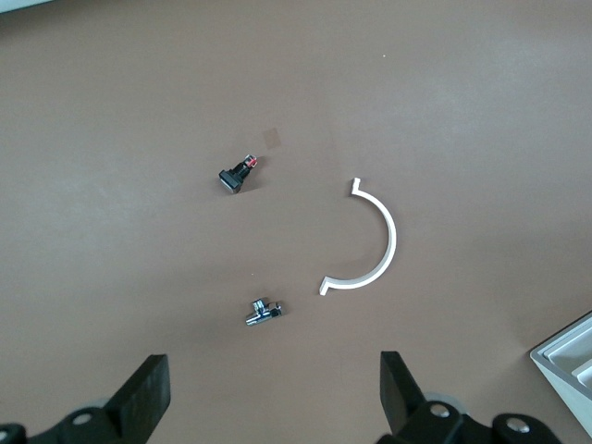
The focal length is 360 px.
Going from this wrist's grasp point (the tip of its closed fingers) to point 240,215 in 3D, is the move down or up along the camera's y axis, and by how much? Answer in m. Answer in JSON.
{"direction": "up", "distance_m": 0.080}

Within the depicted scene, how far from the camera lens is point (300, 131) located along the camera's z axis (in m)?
0.576

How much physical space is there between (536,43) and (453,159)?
0.213 metres

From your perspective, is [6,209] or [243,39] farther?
[6,209]

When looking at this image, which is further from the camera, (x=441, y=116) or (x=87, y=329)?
(x=87, y=329)

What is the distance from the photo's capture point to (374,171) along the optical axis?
1.893ft

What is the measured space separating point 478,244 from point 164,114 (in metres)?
0.555

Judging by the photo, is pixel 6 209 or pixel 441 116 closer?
pixel 441 116

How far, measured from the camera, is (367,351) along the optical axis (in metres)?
0.605

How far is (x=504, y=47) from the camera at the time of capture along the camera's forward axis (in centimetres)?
55.0

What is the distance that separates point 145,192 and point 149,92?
16.4cm

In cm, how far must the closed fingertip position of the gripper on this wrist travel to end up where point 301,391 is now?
50.6

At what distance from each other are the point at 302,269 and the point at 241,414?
282mm

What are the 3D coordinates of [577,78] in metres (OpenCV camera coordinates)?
(0.429, -0.228, 0.548)

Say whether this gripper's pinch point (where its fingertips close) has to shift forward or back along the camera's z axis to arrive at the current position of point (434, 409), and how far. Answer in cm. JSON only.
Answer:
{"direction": "back", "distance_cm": 5.9}

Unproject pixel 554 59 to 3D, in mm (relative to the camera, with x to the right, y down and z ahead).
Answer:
(393, -256, 547)

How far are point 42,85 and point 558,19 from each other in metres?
0.825

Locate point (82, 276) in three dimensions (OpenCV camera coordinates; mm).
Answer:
(-375, 87, 618)

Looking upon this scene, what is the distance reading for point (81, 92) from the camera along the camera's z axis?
58.7cm

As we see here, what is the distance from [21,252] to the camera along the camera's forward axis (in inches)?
24.35

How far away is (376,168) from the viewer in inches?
22.69

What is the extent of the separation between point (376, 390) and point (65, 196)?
24.68 inches

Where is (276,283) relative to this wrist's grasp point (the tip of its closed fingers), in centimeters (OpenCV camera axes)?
(-2.8, 3.4, 43.7)

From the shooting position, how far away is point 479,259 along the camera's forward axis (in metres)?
0.581

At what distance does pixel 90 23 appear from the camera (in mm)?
575
